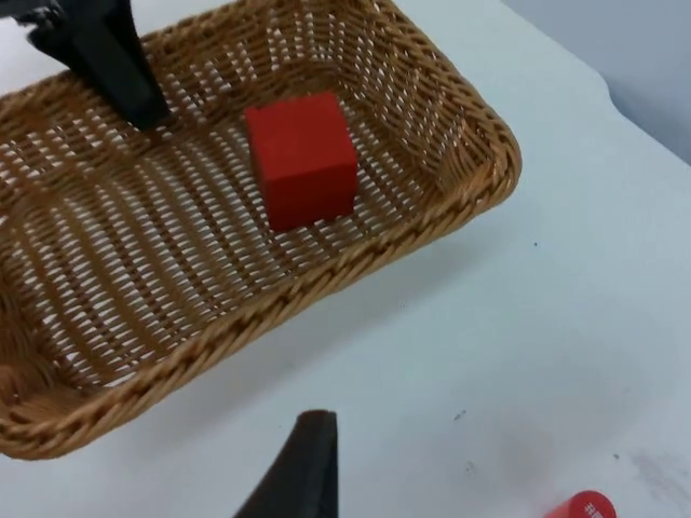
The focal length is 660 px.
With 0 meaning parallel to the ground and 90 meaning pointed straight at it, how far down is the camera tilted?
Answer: 56 degrees
